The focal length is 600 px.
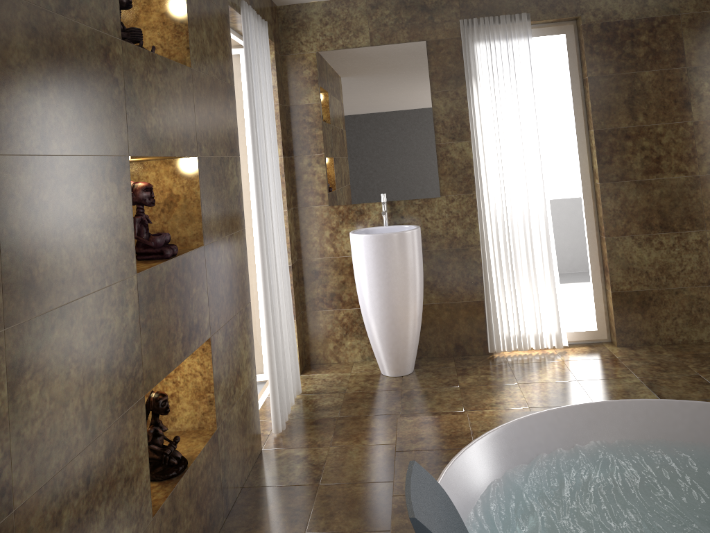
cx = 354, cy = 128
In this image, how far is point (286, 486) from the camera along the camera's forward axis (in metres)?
2.55

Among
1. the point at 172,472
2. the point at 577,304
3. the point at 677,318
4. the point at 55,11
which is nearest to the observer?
the point at 55,11

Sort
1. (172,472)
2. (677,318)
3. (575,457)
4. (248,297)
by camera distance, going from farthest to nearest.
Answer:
(677,318) → (248,297) → (575,457) → (172,472)

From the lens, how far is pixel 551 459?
2.42 meters

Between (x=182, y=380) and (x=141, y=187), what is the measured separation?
0.84 meters

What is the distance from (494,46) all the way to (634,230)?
152 cm

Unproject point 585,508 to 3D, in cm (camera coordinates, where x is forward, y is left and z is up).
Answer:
(208, -80, -132)

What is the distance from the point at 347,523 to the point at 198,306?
0.99 meters

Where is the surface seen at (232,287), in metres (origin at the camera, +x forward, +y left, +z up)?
(2.69, 0.55, -0.71)

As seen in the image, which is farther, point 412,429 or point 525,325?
point 525,325

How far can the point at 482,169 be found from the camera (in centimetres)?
404

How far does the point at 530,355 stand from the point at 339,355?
49.8 inches

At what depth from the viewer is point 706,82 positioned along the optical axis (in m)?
3.94

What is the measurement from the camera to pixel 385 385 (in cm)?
360

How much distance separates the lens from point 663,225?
392 centimetres

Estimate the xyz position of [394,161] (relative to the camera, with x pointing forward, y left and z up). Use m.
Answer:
(4.11, -0.27, -0.22)

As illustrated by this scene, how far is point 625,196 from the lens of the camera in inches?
156

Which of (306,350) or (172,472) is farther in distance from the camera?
(306,350)

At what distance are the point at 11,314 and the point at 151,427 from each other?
1003 mm

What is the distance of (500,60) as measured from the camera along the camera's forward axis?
405 cm

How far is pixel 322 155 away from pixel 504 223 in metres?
1.31

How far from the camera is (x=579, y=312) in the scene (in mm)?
4893

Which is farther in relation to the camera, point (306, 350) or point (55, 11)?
point (306, 350)
